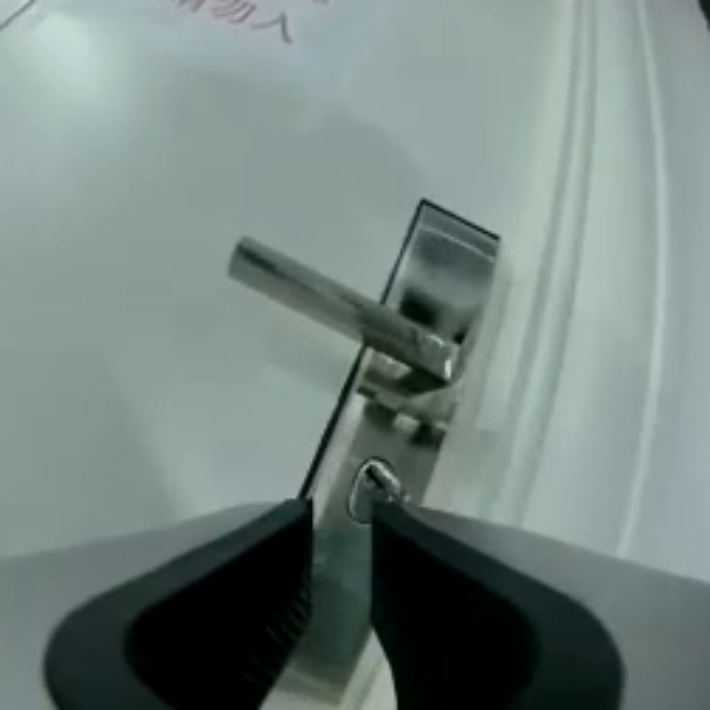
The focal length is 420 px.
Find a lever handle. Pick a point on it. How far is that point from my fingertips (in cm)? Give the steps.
Where the fingertips would meet: pixel (324, 493), depth ≈ 10.7 cm
Lever handle: pixel (269, 271), depth ≈ 19.7 cm
Forward = object depth - fingertip depth = 19.7 - 10.7 = 9.0 cm
Right of the fingertips ≈ -3.1 cm
Down from the fingertips ≈ -6.3 cm
Straight-line distance = √(forward² + right² + down²) = √(9.0² + (-3.1)² + (-6.3)²) = 11.4 cm
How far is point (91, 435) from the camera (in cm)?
21.6
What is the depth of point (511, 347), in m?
0.275
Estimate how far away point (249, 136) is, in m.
0.306
